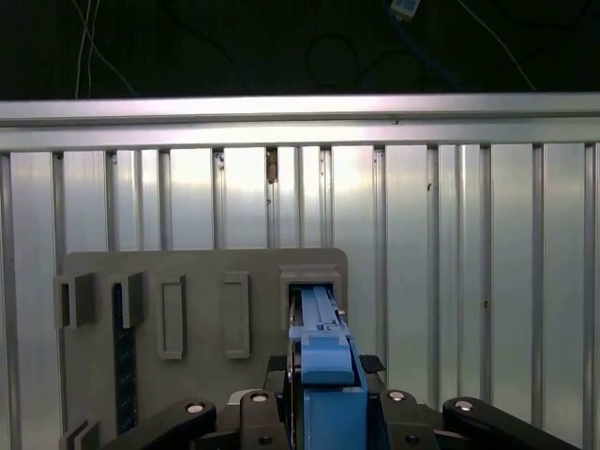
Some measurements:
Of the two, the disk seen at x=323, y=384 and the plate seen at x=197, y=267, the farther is the plate.
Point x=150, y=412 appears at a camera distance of 27.2 cm.
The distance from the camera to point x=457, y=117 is 27.7 cm.
